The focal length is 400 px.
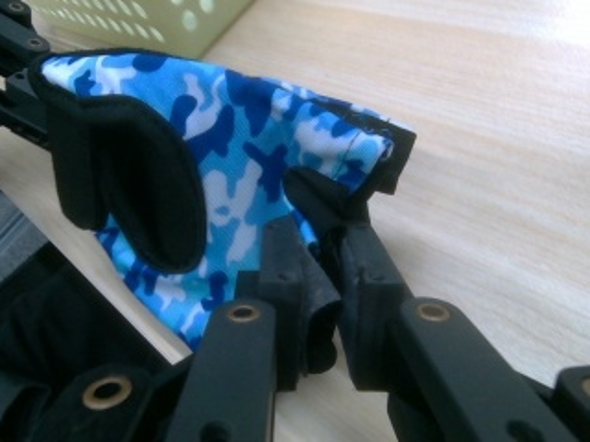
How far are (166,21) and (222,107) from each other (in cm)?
14.6

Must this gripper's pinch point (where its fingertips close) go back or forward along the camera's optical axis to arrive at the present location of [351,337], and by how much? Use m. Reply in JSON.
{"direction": "back", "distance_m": 0.032}

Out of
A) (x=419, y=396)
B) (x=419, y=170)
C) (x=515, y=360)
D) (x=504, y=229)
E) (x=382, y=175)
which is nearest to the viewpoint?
(x=419, y=396)

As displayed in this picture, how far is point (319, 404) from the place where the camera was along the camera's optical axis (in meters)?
0.123

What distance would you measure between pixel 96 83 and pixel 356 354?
101 mm

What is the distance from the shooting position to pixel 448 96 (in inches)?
6.71

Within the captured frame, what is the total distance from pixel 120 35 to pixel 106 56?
0.171 m

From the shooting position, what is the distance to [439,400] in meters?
0.055

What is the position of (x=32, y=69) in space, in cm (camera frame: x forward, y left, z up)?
(12.0, 8.1, 4.7)

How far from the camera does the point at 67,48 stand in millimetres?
294

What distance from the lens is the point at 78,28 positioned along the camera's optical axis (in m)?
0.287

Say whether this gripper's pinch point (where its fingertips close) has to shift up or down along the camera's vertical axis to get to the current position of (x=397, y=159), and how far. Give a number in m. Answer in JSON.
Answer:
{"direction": "up", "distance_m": 0.022}

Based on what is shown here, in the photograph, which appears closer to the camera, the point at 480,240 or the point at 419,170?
the point at 480,240

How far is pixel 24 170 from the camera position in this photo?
0.235 meters

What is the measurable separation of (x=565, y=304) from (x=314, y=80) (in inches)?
5.58

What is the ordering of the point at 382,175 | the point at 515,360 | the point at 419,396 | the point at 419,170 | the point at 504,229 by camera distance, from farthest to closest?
the point at 419,170 > the point at 504,229 > the point at 515,360 > the point at 382,175 > the point at 419,396

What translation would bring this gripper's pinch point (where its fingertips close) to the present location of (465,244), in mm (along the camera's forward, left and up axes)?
(24, -54, -1)

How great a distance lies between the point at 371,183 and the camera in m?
0.096

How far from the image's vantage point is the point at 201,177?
10.0 centimetres

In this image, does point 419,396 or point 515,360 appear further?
point 515,360

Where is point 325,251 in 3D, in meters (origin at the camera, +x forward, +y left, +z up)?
(0.095, -0.007, -0.007)

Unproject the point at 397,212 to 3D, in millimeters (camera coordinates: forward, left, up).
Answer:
(150, -38, 3)

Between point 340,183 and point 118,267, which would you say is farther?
point 118,267

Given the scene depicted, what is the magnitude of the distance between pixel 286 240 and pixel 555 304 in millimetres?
86

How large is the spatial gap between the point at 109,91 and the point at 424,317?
0.102m

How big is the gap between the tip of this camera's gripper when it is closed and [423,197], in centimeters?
5.9

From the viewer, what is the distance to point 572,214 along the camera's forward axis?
132 mm
